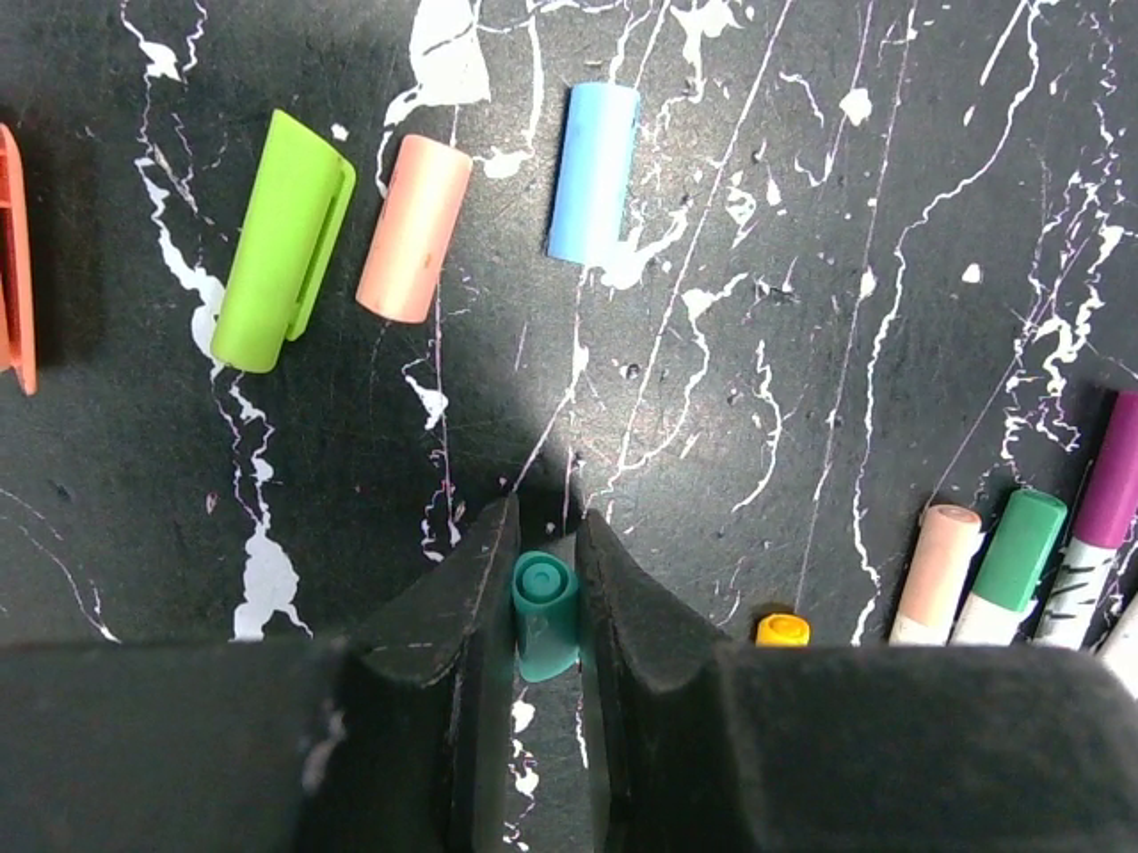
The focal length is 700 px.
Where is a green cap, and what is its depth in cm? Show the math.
Pixel: (303, 187)
Endpoints: (253, 370), (317, 135)
Size in pixels = sqrt((317 - 253)^2 + (370 - 135)^2) = 244 px
Real size ≈ 4.0 cm
Depth = focal length * real size / size in pixels = 700 * 4.0 / 244 = 11.5 cm
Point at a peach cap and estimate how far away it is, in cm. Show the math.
Pixel: (432, 173)
Endpoints: (388, 316), (440, 143)
Size in pixels = sqrt((440 - 388)^2 + (316 - 143)^2) = 181 px
Real size ≈ 3.0 cm
Depth = focal length * real size / size in pixels = 700 * 3.0 / 181 = 11.6 cm
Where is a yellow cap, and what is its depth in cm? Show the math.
Pixel: (785, 629)
Endpoints: (758, 629), (809, 629)
Size in pixels = 809 - 758 = 51 px
Real size ≈ 1.3 cm
Depth = focal length * real size / size in pixels = 700 * 1.3 / 51 = 17.8 cm
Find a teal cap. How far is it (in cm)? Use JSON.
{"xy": [543, 587], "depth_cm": 12.7}
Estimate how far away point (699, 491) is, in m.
0.16
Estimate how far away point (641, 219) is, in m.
0.14
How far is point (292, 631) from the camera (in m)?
0.15
